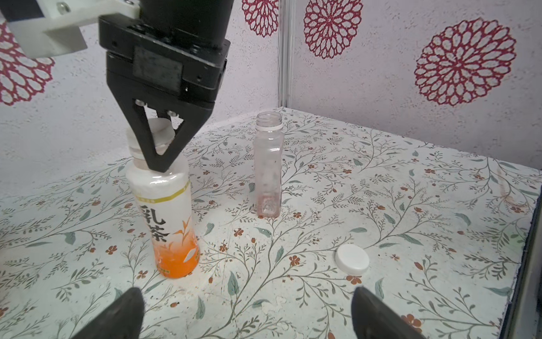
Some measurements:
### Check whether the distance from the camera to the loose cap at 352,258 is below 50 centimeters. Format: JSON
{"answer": true}

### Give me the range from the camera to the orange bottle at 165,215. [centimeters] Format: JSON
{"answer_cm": 22.2}

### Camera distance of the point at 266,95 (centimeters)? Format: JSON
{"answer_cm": 88.0}

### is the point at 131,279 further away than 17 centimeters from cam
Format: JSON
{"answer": true}

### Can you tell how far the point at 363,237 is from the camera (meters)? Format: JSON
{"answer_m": 0.334}

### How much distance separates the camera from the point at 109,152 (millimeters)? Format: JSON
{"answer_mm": 557}

